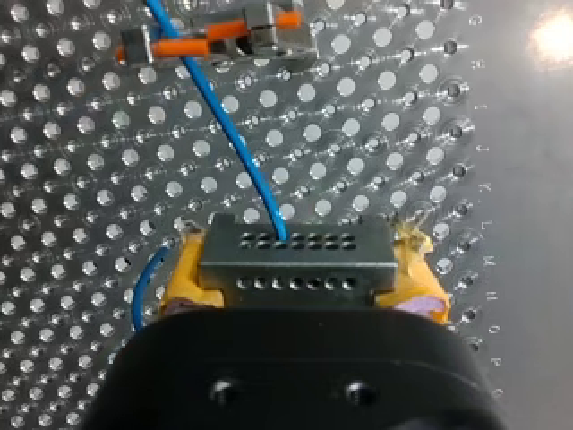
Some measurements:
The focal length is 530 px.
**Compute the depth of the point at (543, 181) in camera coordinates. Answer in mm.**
about 270 mm

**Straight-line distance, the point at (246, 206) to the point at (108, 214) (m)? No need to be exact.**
about 0.08 m

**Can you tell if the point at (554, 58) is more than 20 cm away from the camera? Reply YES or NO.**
YES

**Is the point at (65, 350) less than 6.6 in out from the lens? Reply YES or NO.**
NO

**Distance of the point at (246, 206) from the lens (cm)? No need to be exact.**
about 30 cm

